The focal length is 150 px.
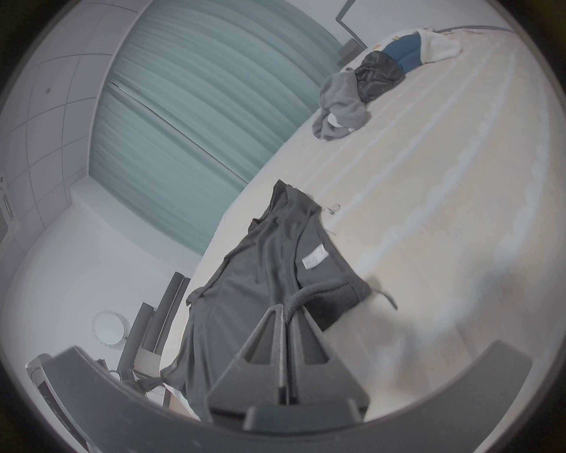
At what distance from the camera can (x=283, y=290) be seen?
18.2cm

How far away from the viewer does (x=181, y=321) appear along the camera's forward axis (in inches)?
20.28

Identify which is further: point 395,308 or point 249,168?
point 249,168

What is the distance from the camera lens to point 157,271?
199.2cm

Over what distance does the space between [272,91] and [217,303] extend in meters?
1.60

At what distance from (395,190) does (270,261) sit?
0.19 m

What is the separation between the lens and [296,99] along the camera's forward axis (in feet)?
3.72

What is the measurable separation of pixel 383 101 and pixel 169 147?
6.431 ft

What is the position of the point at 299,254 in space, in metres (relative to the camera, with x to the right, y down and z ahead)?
(0.022, 0.037, 0.202)

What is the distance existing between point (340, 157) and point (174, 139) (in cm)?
184.8

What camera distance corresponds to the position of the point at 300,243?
0.22 meters

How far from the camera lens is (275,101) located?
1145 mm

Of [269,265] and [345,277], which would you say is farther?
[269,265]

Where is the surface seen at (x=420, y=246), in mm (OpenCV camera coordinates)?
(106, 15, 92)

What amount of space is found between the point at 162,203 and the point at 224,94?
1621 millimetres

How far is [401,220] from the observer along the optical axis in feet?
0.38

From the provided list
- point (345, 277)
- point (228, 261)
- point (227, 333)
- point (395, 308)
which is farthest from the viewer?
point (228, 261)

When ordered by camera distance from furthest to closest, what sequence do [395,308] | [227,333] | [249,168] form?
[249,168] > [227,333] > [395,308]

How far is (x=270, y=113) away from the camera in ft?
3.98

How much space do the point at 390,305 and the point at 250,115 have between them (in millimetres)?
1629

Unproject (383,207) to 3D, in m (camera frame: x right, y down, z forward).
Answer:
(0.105, -0.020, 0.140)

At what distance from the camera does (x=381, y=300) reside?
0.312ft
